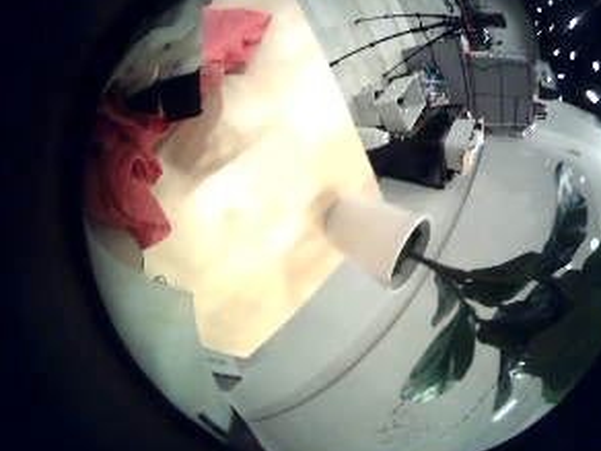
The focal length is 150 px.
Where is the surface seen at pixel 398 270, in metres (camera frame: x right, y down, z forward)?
(0.232, 0.125, 0.333)

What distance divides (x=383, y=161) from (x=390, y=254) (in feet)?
3.96

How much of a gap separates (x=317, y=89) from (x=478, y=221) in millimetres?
1049

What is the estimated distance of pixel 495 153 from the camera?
1.588 ft

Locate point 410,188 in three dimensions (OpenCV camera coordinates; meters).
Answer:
(0.879, -0.284, 1.008)

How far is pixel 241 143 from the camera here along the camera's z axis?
0.26 meters

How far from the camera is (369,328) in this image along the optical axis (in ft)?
2.19

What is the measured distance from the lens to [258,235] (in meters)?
0.35

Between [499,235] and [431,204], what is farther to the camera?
[431,204]

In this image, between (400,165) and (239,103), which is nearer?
(239,103)

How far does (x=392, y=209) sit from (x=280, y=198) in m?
0.23

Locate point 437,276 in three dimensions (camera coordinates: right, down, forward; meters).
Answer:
(0.235, 0.111, 0.205)

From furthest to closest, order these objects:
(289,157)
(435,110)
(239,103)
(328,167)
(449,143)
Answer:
1. (435,110)
2. (449,143)
3. (328,167)
4. (289,157)
5. (239,103)

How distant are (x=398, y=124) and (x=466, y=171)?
0.61 metres

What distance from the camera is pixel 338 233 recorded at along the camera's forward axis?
13.86 inches

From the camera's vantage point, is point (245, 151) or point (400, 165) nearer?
point (245, 151)

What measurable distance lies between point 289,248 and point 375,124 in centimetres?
122.9

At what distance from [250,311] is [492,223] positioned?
3.934 ft

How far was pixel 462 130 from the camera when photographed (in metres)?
0.46

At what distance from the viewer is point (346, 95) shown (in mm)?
930

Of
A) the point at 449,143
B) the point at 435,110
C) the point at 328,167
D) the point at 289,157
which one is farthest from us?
the point at 435,110

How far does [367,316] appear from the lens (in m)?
0.71

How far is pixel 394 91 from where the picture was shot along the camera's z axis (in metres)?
0.69
